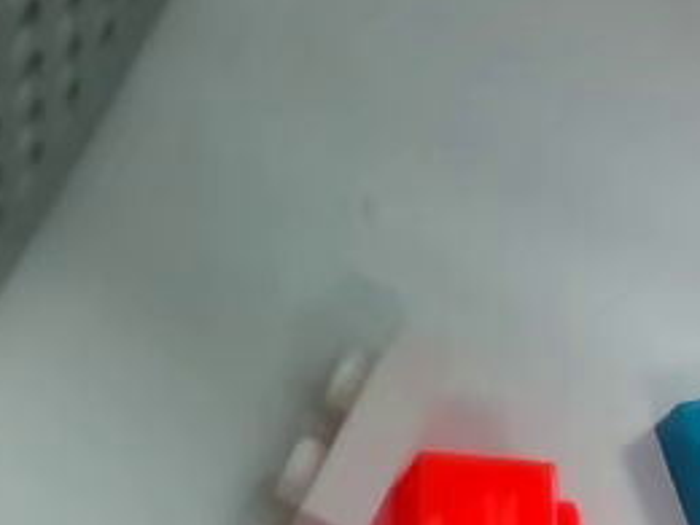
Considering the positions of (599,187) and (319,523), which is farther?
(599,187)

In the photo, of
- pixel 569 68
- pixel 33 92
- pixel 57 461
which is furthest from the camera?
pixel 569 68

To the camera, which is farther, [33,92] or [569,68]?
[569,68]

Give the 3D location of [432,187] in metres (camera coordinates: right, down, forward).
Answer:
(0.012, -0.011, 0.252)

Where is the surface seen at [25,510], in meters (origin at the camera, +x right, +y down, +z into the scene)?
(-0.044, 0.034, 0.220)

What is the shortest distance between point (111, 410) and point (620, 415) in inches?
2.88

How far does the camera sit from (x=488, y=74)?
0.262m

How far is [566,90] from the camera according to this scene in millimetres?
264

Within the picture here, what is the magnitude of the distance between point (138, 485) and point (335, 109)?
68mm

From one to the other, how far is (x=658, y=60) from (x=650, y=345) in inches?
1.90

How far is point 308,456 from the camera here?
0.220m

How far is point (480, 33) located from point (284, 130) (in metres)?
0.036

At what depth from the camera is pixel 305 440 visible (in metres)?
0.222

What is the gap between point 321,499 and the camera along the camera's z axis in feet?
0.703

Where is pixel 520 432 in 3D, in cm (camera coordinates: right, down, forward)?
(2.4, 2.4, 23.8)

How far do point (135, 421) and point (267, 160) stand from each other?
0.046m

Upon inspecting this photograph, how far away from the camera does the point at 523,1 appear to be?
0.882ft

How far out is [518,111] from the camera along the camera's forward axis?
10.25 inches

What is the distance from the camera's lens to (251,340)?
0.776 feet

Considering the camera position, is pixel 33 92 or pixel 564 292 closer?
pixel 33 92

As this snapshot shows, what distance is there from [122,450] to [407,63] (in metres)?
0.077

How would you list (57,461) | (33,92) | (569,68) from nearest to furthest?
(33,92)
(57,461)
(569,68)

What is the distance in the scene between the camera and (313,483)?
8.48 inches
